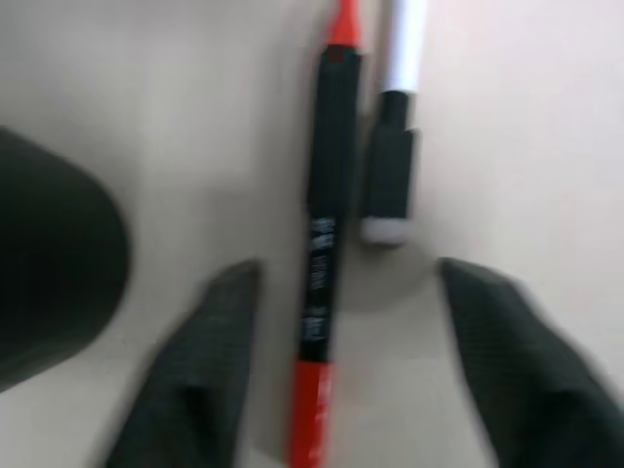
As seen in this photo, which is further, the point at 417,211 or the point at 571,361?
the point at 417,211

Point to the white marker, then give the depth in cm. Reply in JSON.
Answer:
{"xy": [395, 127], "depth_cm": 9.8}

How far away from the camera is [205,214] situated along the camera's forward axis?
0.353 feet

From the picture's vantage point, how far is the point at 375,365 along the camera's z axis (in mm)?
102

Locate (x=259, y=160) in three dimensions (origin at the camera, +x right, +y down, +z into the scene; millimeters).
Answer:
(-14, -21, 107)

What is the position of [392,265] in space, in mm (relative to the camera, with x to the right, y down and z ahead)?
(22, 8, 104)

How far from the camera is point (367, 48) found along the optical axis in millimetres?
105

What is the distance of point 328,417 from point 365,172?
0.215 feet

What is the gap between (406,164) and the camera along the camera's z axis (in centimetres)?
9.8

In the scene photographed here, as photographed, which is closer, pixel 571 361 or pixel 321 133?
pixel 571 361

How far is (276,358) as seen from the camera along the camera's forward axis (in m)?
0.10

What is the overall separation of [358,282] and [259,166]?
42mm

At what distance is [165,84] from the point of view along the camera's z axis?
0.11 meters

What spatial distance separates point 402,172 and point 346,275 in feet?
0.10

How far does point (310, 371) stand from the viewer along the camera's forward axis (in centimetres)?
9.9

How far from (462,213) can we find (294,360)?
2.38 inches

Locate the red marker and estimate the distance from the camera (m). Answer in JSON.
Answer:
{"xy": [326, 245], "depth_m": 0.099}

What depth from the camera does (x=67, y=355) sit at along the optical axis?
94 millimetres
